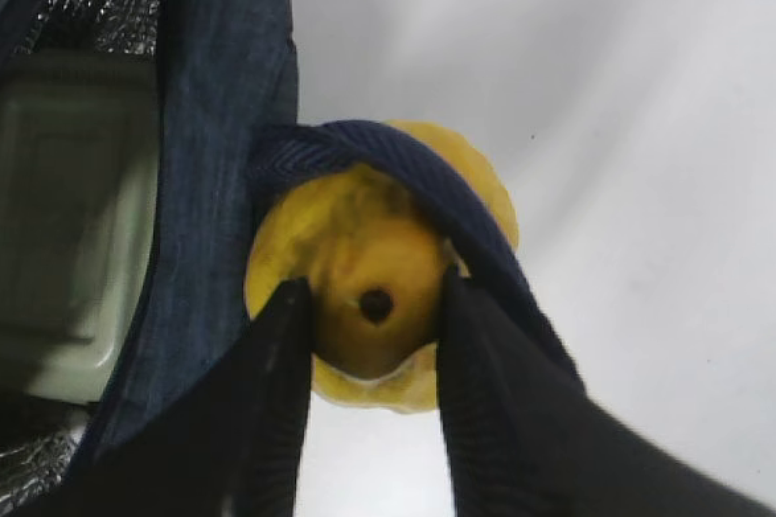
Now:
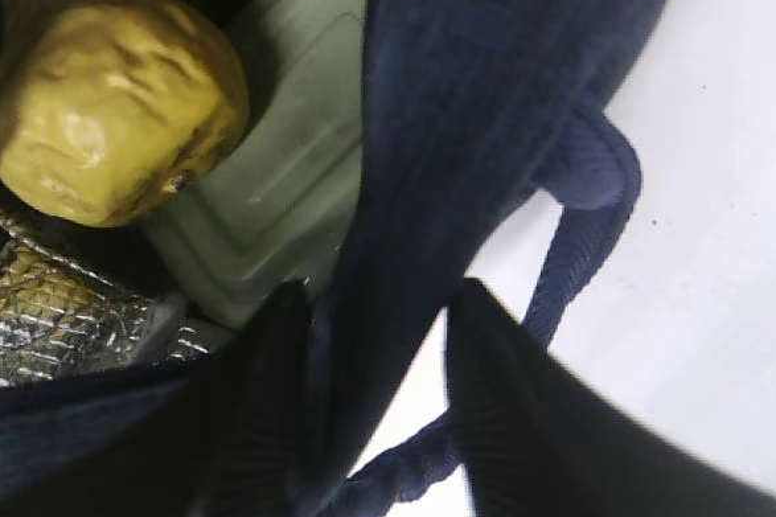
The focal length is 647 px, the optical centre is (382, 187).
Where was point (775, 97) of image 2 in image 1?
[774, 360]
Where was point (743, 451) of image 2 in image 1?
out of view
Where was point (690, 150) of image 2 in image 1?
[702, 416]
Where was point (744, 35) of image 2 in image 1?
[733, 306]
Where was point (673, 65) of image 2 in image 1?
[671, 338]
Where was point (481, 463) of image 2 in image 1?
on the gripper
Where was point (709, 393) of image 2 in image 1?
out of view
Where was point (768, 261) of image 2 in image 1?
out of view
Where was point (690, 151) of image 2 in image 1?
[702, 417]
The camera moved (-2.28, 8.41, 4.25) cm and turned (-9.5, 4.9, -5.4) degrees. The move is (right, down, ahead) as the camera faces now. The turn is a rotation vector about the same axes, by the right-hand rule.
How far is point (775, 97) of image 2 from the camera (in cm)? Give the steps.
Same point in image 1: (774, 360)
Lens distortion: small
With the camera's turn undone = (774, 360) rotated by (9.5, -4.9, 5.4) degrees = (679, 275)
Parallax in y = 275 − 97 = 178 px
Pixels from centre = 275 − 187 = 88 px
Depth = (focal length × move down − pixels from centre × move ahead) / parallax = (647 × 8.41 − 88 × 4.25) / 178 = (5441.27 − 374) / 178 = 5067.27 / 178 = 28.5 cm
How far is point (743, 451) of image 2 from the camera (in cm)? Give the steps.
Same point in image 1: out of view, so can't triangulate
Estimated depth ≈ 30.9 cm
